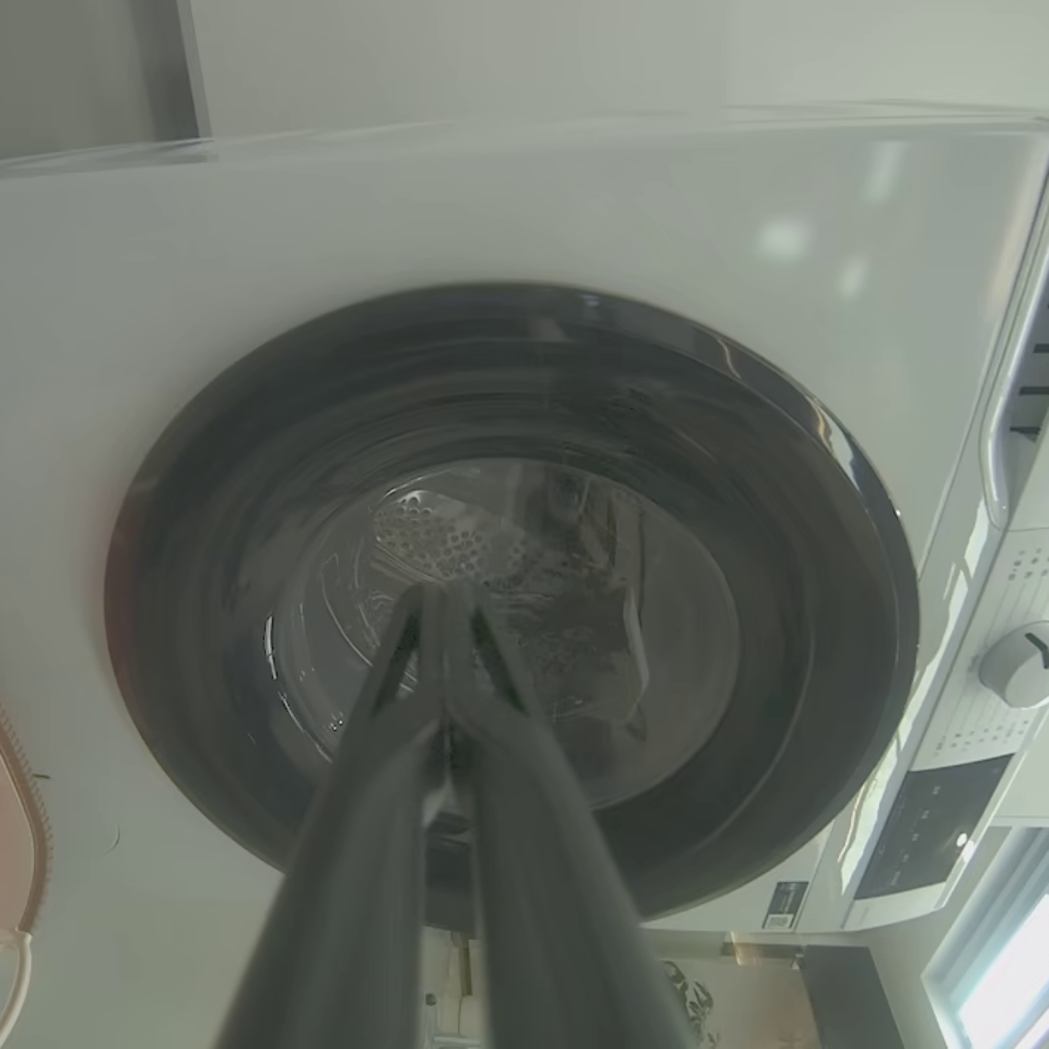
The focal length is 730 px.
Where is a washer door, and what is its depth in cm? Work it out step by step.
Location: (251, 458)
Edges: (114, 534), (910, 644)
Size in the image = √((910 − 114)² + (644 − 534)²) = 804 px
Physical size ≈ 44.8 cm
Depth = focal length × physical size ÷ size in the image = 730 × 44.8 ÷ 804 = 40.7 cm
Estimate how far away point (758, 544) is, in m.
0.40
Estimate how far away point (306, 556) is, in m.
0.45
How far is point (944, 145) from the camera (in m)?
0.32
